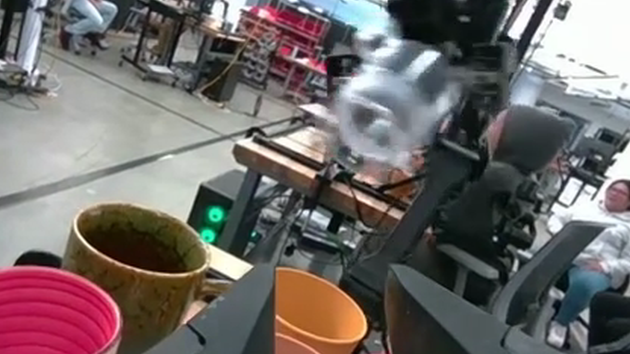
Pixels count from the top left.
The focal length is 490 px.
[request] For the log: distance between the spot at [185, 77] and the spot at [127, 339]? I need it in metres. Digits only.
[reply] 5.92
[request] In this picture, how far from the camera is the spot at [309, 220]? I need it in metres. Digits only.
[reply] 2.84
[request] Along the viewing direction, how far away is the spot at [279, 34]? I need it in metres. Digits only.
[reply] 5.54
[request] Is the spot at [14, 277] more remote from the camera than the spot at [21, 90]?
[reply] No
